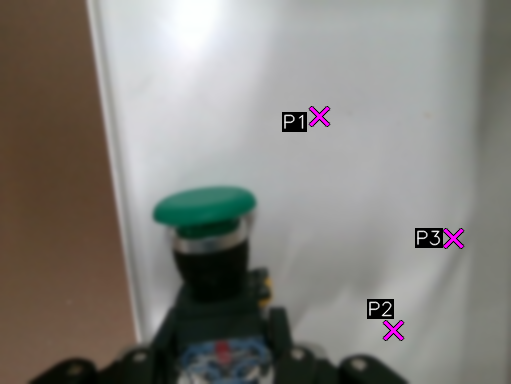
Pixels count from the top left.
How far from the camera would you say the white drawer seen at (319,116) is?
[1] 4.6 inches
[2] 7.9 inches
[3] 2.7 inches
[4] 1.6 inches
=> 2
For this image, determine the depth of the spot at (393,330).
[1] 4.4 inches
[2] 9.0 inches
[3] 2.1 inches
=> 2
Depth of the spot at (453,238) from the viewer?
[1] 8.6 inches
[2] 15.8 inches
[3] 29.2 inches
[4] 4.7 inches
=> 1
